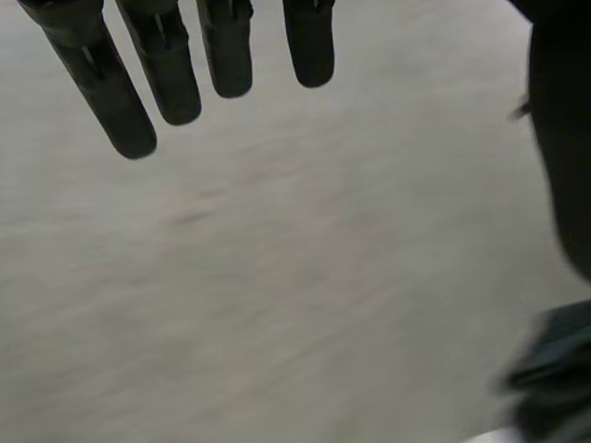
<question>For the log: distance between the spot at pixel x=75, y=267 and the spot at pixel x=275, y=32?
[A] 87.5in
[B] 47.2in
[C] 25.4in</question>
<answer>[C]</answer>
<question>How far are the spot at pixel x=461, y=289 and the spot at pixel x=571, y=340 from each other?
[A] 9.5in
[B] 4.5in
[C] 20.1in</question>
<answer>[C]</answer>
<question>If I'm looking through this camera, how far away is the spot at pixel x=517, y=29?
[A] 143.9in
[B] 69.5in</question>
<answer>[B]</answer>
